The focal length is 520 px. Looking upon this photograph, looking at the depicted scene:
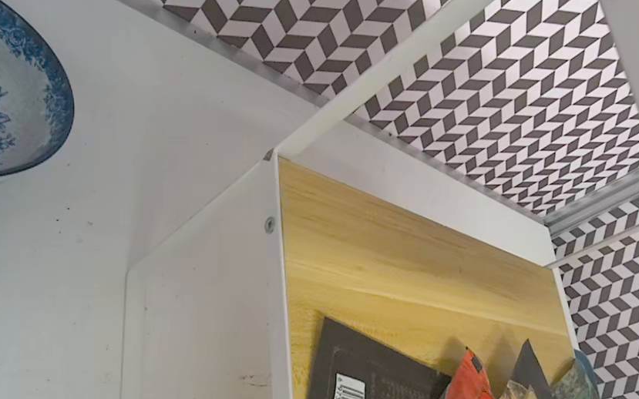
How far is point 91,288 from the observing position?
0.356 m

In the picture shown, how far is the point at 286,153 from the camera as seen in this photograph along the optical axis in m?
0.268

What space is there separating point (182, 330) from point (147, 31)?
229mm

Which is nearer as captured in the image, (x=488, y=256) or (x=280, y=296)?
(x=280, y=296)

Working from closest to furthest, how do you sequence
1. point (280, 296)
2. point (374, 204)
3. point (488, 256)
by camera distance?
1. point (280, 296)
2. point (374, 204)
3. point (488, 256)

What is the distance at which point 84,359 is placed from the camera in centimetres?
33.5

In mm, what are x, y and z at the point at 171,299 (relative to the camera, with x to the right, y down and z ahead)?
(-103, 70, 388)

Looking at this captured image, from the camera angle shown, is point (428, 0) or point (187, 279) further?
point (428, 0)

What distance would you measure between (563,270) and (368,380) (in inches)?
30.51

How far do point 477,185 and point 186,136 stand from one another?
19.45 inches

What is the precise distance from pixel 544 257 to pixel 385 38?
511mm

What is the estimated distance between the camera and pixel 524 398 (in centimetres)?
31.0

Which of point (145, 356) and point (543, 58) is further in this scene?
point (543, 58)

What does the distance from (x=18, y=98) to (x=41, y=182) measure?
5.0 cm

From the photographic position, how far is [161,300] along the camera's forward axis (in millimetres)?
384

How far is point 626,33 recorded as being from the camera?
142 millimetres

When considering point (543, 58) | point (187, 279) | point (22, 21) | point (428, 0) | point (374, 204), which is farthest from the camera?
point (543, 58)

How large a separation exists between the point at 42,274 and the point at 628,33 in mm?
337

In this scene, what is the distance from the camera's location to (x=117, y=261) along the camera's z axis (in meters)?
0.374

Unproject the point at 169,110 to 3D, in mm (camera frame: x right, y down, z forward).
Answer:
(-114, -63, 446)

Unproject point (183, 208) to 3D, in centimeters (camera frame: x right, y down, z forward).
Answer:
(-10.3, 1.0, 43.0)

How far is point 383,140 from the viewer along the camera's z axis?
0.676m

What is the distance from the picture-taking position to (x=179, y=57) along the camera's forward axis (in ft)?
1.537
